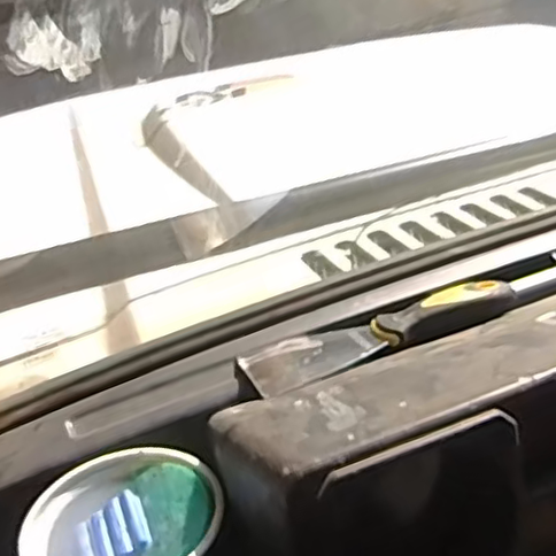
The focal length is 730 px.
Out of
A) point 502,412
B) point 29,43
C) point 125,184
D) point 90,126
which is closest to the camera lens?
point 29,43

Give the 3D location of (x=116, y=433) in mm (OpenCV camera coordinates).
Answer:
(-104, 101, 466)

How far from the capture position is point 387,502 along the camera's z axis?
1.238 ft

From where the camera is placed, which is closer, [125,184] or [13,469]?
[13,469]

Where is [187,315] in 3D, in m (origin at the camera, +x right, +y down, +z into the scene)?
(-0.087, 0.037, 0.705)

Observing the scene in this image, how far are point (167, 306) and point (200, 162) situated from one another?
0.342 m

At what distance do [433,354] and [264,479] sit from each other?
0.484ft

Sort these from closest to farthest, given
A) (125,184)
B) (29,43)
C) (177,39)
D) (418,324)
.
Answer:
(29,43) → (177,39) → (418,324) → (125,184)

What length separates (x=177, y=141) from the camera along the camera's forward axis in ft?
3.548

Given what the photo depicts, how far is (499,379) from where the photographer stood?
38.0cm

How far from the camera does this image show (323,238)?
796 millimetres

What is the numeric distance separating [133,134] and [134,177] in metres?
0.171

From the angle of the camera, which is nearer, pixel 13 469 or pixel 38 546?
pixel 38 546

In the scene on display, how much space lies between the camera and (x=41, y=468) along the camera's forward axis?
1.472 ft

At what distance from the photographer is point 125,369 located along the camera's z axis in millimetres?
549

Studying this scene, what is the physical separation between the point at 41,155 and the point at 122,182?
33.3 centimetres

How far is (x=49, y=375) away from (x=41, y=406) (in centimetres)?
15.8

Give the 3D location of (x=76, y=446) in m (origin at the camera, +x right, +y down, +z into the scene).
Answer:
(-0.129, 0.108, 0.461)

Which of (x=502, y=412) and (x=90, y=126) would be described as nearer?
(x=502, y=412)

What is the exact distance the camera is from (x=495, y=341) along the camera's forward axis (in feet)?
1.437

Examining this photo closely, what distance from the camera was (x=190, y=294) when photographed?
2.417 ft

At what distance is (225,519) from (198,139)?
746mm

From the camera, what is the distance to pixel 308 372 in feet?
1.566
